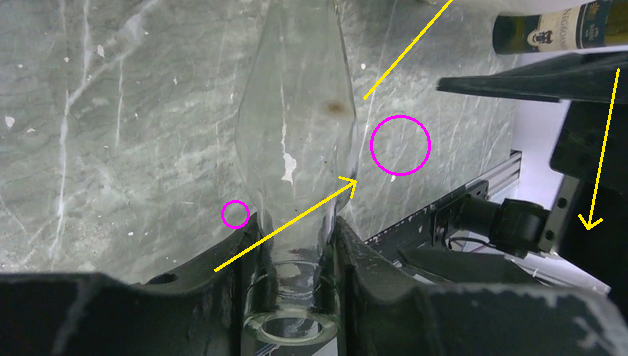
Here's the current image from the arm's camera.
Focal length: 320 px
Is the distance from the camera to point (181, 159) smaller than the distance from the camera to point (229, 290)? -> no
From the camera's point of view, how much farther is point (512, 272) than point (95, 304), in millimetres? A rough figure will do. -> About 136 millimeters further away.
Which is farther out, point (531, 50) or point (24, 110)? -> Looks like point (531, 50).
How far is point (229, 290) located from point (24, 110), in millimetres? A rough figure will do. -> About 199 millimeters.
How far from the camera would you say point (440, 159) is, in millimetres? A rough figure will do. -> It's roughly 517 millimeters from the lens.
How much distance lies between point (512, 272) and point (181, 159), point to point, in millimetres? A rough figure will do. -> It comes to 240 millimeters.
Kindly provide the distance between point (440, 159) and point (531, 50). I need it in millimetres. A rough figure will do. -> approx 236 millimeters
